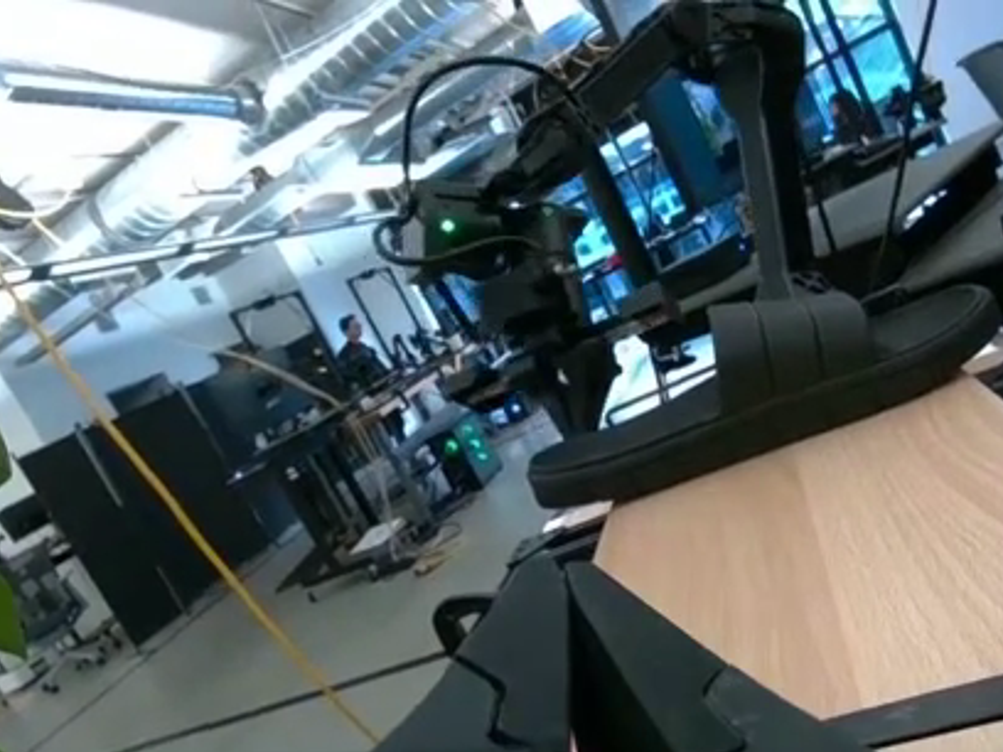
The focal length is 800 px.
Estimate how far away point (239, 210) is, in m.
5.04
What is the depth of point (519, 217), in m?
0.60
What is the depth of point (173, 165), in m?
4.76
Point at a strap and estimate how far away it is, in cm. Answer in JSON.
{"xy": [792, 342], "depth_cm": 46.1}
